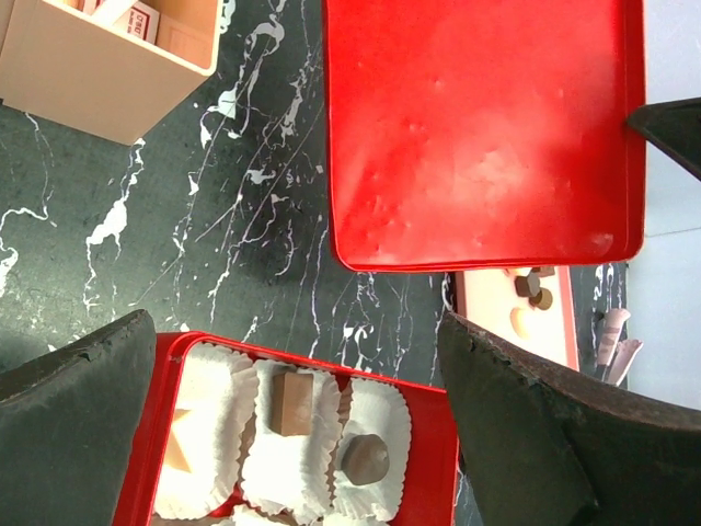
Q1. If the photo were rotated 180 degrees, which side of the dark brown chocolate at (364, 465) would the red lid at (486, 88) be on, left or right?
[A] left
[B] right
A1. [A]

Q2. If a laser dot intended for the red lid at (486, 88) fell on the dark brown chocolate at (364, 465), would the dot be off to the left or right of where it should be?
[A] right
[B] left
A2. [B]

